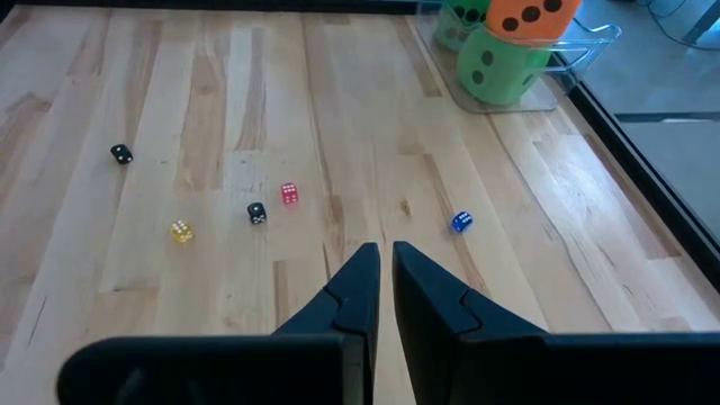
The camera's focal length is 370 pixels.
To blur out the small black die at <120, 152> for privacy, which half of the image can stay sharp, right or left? right
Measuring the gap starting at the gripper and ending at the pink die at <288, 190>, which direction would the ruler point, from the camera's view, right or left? left
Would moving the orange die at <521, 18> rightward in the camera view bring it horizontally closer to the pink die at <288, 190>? no
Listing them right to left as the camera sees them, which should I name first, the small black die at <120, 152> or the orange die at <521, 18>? the orange die
